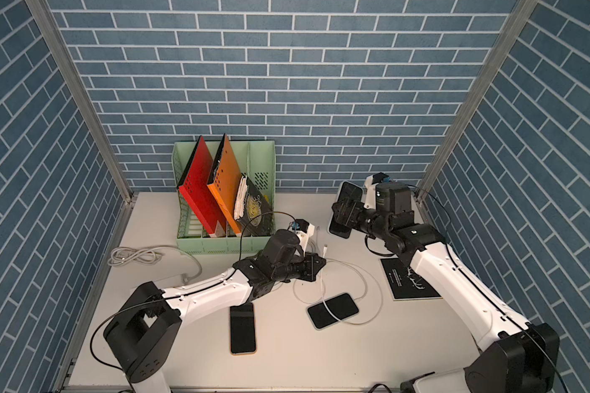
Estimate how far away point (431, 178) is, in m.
1.206
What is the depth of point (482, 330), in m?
0.451
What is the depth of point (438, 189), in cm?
116.4
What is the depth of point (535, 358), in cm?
44.6
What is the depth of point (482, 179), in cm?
93.7
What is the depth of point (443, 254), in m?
0.536
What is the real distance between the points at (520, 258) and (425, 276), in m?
0.456
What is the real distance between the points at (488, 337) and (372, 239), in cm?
31.1
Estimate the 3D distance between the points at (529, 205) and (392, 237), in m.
0.453
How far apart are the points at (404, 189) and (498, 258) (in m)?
0.493
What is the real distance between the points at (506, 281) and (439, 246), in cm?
48.0
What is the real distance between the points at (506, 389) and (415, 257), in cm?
21.9
